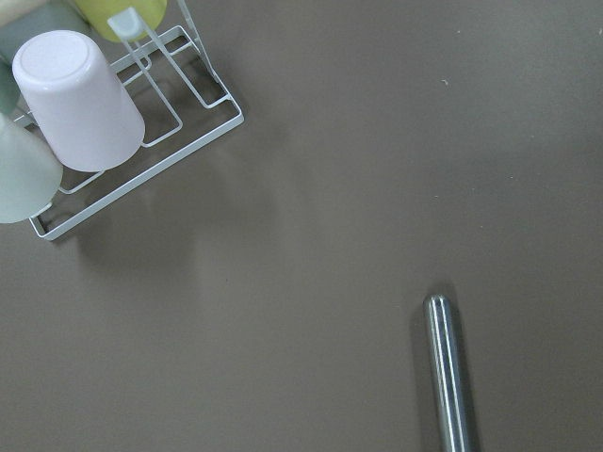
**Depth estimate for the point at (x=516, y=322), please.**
Depth: 382 millimetres.

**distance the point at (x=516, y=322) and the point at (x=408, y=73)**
Best guess: 263 millimetres.

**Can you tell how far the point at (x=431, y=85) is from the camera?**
446 millimetres from the camera.

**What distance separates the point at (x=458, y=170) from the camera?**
Maybe 421 millimetres.

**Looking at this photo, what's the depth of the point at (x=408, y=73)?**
I'd estimate 451 millimetres.

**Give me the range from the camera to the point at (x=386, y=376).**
376 millimetres, roughly.

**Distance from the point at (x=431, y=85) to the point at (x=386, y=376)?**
It's about 288 millimetres.

